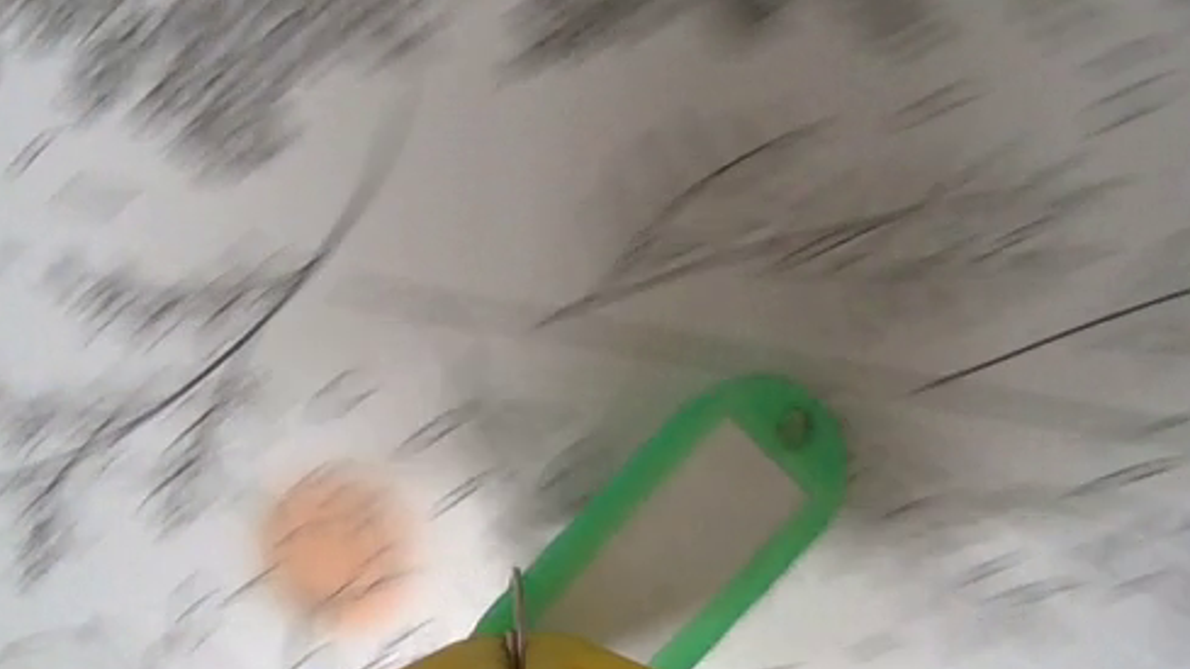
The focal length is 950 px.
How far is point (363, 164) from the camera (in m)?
0.11
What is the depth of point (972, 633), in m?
0.10
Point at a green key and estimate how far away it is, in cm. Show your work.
Pixel: (704, 529)
Edges: (626, 462), (763, 593)
Span in the image = √((763 − 626)² + (593 − 462)²) = 190 px
Physical span ≈ 2.1 cm
Distance = focal length × physical span / span in the image = 950 × 2.1 / 190 = 10.5 cm
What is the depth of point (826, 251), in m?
0.10
